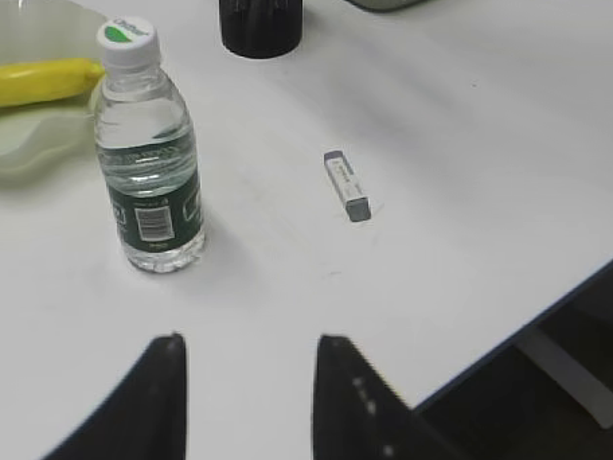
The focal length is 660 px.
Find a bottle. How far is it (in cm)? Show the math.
Pixel: (145, 136)
Endpoints: (97, 151), (194, 138)
Size in the image = sqrt((194 - 97)**2 + (151 - 138)**2) = 98 px
True size ~ 5.6 cm
Distance = focal length * true size / size in the image = 660 * 5.6 / 98 = 37.7 cm
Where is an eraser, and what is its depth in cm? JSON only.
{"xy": [339, 170], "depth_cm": 49.3}
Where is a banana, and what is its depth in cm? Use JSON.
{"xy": [8, 85], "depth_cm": 54.3}
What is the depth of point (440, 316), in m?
0.414
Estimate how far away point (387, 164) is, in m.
0.508
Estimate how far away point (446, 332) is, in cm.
40.6
